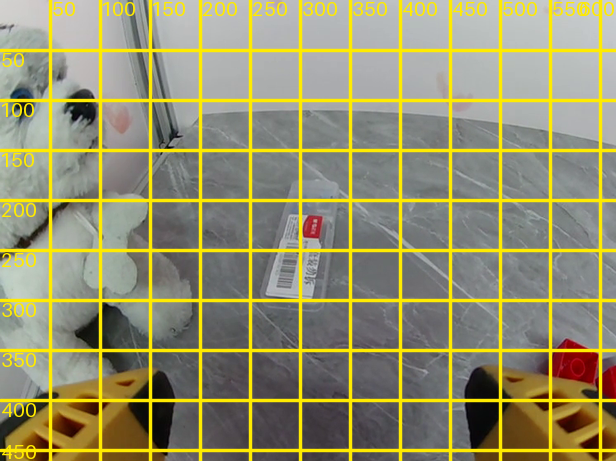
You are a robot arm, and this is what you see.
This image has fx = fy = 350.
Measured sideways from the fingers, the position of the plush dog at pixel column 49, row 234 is 0.134 metres left.
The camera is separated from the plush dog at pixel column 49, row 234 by 0.127 metres.
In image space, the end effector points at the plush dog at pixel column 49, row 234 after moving up.
